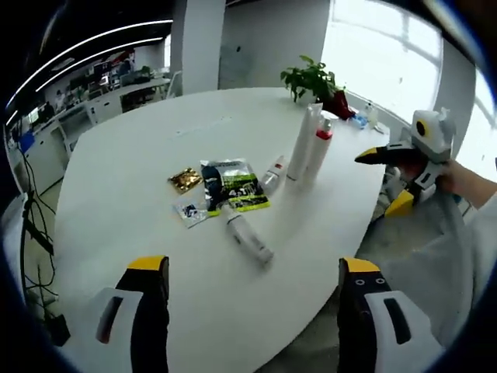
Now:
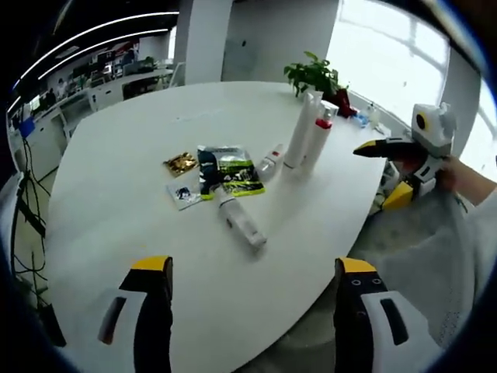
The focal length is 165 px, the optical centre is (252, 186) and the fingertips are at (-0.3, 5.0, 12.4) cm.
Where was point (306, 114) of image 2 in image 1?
[307, 126]
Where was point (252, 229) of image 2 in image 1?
[259, 244]
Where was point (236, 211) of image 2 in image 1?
[243, 226]
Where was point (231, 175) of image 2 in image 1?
[236, 190]
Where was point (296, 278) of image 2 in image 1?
[302, 289]
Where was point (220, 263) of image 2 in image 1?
[229, 278]
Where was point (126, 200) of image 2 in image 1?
[133, 218]
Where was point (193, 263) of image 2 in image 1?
[201, 277]
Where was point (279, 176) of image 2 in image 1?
[282, 188]
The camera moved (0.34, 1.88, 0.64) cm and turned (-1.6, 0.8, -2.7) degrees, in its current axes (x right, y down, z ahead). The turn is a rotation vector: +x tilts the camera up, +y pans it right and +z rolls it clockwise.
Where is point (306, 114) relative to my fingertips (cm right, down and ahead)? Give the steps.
Match in image 1: (307, 126)
Lens distortion: too large to triangulate
Estimated depth ~ 24.0 cm
Right of the camera ~ 8.8 cm
Down from the camera ~ -11.7 cm
From the fingertips = (right, down, depth) - fingertips = (8.8, -11.7, 24.0) - (-0.3, 5.0, 12.4) = (9.1, -16.7, 11.6) cm
If I closed now, would that point be between the fingertips? no
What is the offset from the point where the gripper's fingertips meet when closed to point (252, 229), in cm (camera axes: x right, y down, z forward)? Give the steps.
Match in image 1: (259, 244)
Lens distortion: too large to triangulate
Estimated depth ~ 21.8 cm
Right of the camera ~ 0.1 cm
Down from the camera ~ 5.8 cm
From the fingertips = (right, down, depth) - fingertips = (0.1, 5.8, 21.8) - (-0.3, 5.0, 12.4) = (0.4, 0.8, 9.4) cm
If I closed now, would that point be between the fingertips? no
